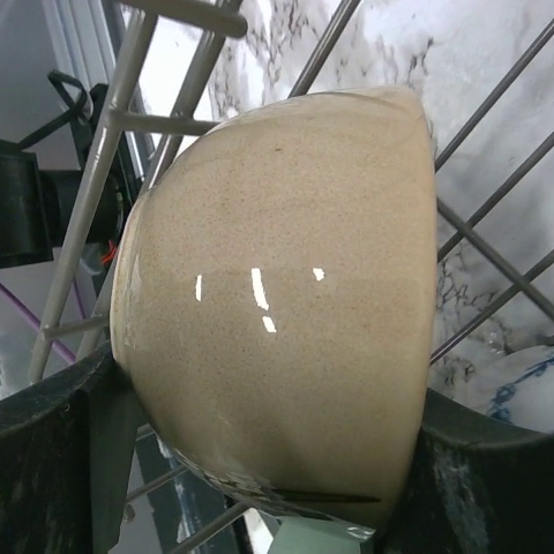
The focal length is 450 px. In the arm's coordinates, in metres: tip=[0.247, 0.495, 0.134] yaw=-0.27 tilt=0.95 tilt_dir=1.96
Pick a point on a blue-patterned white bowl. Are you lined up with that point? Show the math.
Blue-patterned white bowl: at (544, 389)
Spot straight below the gripper: (401, 287)
Gap right in the image ≈ 0.082 m
Gap up in the image ≈ -0.003 m
Image right, in the arm's axes = (cos(yaw), sin(yaw)) = (cos(-0.27), sin(-0.27)) = (0.964, -0.267)
Image up, in the arm's axes = (-sin(yaw), cos(yaw)) = (0.267, 0.964)
Move = gap right · image right + gap up · image up = 0.082 · (0.964, -0.267) + (-0.003) · (0.267, 0.964) = (0.078, -0.025) m
Goal = tip + move = (0.247, 0.495) + (0.078, -0.025) = (0.325, 0.470) m
Distance to move = √(0.078² + (-0.025)²) = 0.082 m
Lined up (within 0.02 m)? 0.082 ≥ 0.02, so no
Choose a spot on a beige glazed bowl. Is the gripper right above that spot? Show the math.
Beige glazed bowl: at (275, 293)
Spot straight below the gripper: (401, 287)
Gap right in the image ≈ 0.052 m (measured in the arm's xy plane; from this camera angle, the point appears left of the landing spot)
Gap up in the image ≈ 0.029 m
Image right, in the arm's axes = (cos(yaw), sin(yaw)) = (cos(-0.27), sin(-0.27)) = (0.964, -0.267)
Image up, in the arm's axes = (-sin(yaw), cos(yaw)) = (0.267, 0.964)
Move = gap right · image right + gap up · image up = 0.052 · (0.964, -0.267) + 0.029 · (0.267, 0.964) = (0.058, 0.014) m
Goal = tip + move = (0.247, 0.495) + (0.058, 0.014) = (0.305, 0.509) m
Distance to move = √(0.058² + 0.014²) = 0.060 m
Lined up (within 0.02 m)? 0.060 ≥ 0.02, so no
